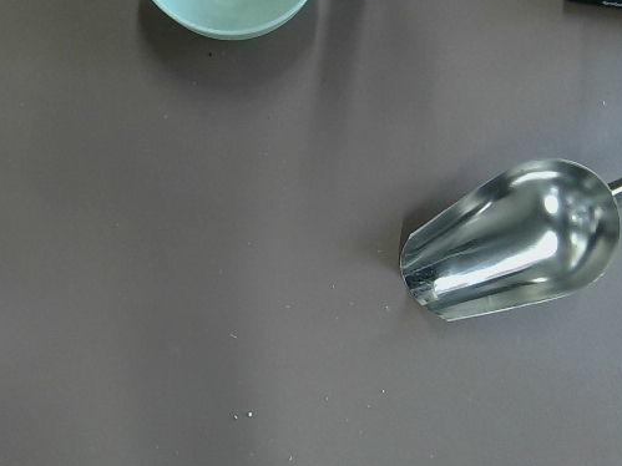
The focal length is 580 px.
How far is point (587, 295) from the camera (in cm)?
43.4
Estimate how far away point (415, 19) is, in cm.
43.8
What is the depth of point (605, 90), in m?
0.44
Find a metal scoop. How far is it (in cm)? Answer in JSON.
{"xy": [515, 239], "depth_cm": 40.4}
